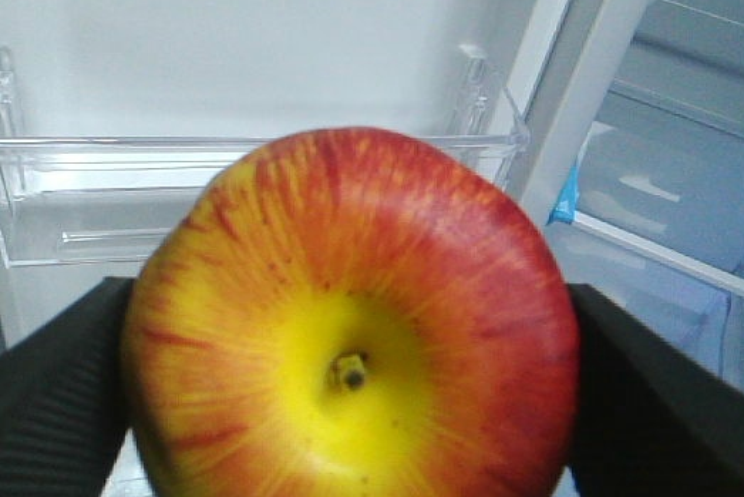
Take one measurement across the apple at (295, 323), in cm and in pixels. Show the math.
Real size ≈ 6.2 cm
Edge pixels: (125, 323), (575, 323)
Size in the image = 575 - 125 = 450 px
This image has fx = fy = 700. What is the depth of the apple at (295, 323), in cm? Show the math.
Depth = focal length · real size / size in the image = 700 · 6.2 / 450 = 9.6 cm
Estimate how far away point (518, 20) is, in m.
0.402
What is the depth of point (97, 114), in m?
0.412
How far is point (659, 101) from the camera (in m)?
0.944
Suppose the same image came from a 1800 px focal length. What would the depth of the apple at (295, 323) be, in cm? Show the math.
Depth = focal length · real size / size in the image = 1800 · 6.2 / 450 = 24.8 cm
